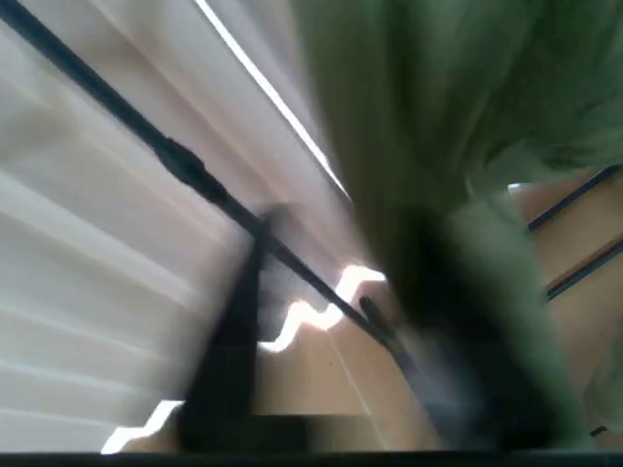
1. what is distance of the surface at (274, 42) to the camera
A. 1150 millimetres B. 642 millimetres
B.
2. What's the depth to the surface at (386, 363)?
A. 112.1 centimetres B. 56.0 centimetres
A.
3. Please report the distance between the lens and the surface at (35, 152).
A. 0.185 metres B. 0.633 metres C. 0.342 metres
B.
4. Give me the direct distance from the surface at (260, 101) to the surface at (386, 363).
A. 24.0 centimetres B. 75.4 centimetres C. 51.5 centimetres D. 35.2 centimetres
B.
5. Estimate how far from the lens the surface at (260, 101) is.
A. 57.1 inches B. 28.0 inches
B.
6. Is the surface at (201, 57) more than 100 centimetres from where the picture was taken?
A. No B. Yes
A.
